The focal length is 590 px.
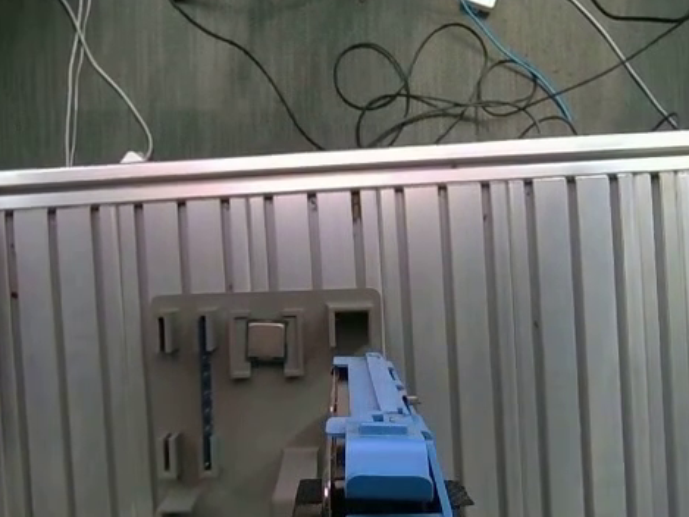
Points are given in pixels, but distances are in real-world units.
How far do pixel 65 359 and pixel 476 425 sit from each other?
1.260 feet

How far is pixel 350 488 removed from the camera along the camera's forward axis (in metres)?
0.120

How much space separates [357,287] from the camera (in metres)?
0.535

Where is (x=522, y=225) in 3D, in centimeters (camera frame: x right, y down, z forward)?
(16.4, -3.0, 54.2)

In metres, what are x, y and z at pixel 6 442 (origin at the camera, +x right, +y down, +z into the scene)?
(-0.312, 0.170, 0.525)

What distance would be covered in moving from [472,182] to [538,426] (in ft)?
0.768

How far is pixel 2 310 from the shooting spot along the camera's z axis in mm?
529

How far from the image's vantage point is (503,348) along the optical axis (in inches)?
21.15

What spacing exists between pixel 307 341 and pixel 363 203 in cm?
13.6

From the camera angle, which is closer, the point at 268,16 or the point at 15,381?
the point at 15,381

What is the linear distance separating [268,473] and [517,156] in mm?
370

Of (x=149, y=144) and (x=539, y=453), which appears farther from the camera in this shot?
(x=149, y=144)

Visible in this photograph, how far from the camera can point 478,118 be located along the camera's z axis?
1401 mm

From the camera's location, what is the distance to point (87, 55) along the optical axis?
4.560 feet

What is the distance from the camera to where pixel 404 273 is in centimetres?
54.0

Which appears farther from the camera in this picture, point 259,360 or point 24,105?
point 24,105

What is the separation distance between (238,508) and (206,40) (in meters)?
1.170

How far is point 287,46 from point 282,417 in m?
1.089

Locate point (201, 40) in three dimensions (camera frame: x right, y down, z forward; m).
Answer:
(-0.338, -0.516, 1.393)

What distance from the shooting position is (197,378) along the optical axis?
52.2 centimetres

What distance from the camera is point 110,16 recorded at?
1.392 metres
